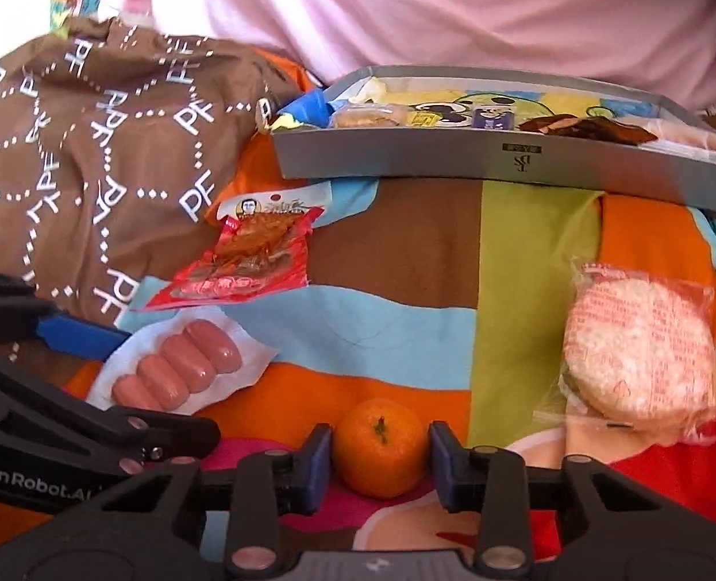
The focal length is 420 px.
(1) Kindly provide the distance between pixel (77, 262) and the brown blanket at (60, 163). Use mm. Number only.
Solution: 116
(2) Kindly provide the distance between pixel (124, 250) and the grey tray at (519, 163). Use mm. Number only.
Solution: 256
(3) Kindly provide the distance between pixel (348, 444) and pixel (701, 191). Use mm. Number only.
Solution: 261
